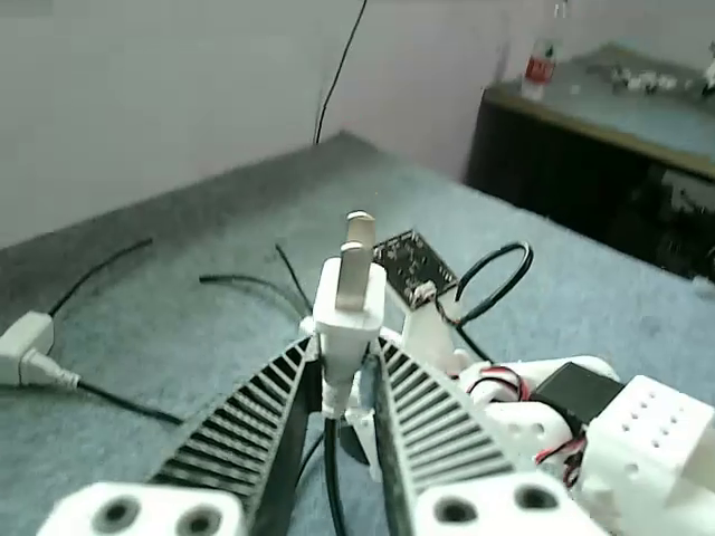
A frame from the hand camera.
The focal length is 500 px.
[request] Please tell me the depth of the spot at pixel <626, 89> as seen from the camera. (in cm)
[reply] 133.4 centimetres
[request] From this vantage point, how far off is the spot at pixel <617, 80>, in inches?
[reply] 54.1 inches
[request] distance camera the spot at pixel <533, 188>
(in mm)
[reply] 1469 millimetres
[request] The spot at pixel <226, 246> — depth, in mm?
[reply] 527 millimetres
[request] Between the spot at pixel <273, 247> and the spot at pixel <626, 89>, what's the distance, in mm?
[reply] 1213 millimetres
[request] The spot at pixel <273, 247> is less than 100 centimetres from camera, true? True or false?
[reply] true
